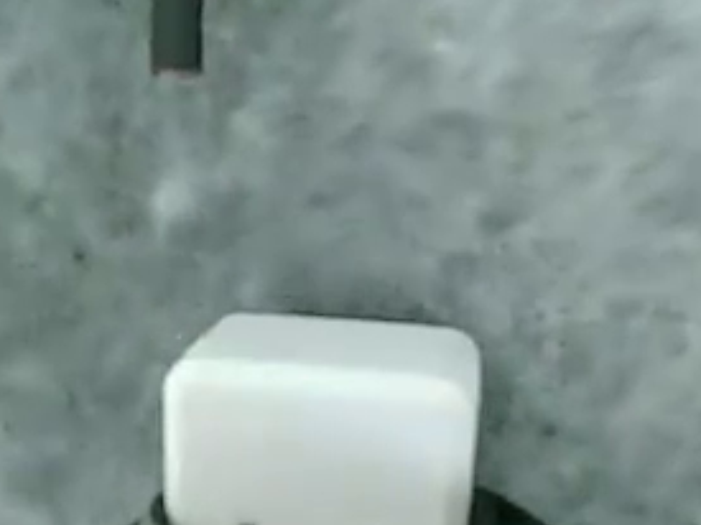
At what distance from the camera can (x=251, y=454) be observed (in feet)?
0.35

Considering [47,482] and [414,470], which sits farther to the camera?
[47,482]

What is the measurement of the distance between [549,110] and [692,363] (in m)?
0.03

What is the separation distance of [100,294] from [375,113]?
3.8 centimetres

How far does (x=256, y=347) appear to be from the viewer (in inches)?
4.37

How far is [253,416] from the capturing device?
0.11 meters

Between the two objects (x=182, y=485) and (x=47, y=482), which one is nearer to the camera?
(x=182, y=485)

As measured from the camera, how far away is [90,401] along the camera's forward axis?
0.14 m

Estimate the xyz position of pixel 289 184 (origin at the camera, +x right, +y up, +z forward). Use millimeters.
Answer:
(-7, 9, 128)

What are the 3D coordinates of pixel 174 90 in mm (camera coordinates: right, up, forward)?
(-19, 19, 128)

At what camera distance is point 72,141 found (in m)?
0.13

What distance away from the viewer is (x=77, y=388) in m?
0.14

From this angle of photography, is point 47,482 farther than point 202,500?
Yes

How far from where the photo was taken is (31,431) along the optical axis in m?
0.14

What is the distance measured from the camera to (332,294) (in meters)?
0.13

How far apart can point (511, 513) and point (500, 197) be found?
0.03 m

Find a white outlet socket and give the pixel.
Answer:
(314, 493)

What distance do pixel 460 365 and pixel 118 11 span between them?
5.5 cm
